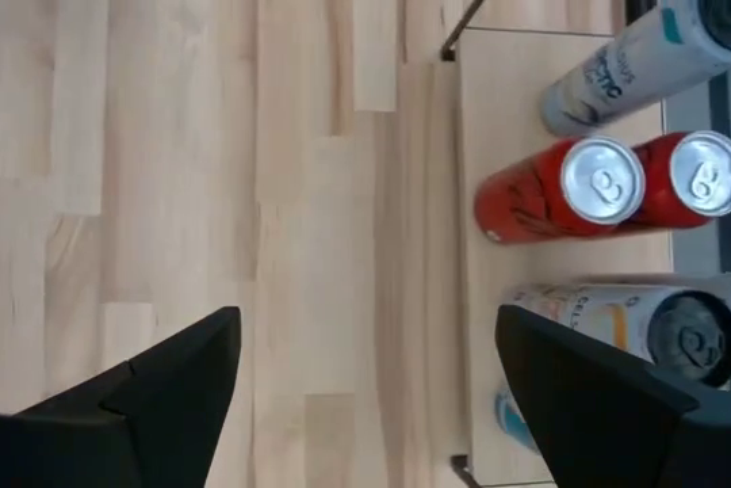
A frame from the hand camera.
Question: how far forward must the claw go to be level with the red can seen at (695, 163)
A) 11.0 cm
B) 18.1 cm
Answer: B)

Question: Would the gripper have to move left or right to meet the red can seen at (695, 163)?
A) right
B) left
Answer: A)

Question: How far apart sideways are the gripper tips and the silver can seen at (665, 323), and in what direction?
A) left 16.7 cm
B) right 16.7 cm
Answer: B)

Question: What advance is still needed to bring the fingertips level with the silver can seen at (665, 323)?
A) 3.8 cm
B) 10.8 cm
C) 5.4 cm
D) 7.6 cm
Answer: B)

